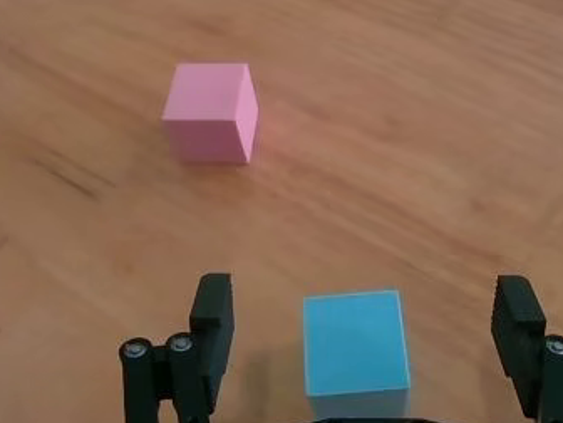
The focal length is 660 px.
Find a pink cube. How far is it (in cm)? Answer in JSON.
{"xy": [213, 111], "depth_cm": 25.7}
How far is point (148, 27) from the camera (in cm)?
33.6
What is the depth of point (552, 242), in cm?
24.5
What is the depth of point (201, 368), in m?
0.143
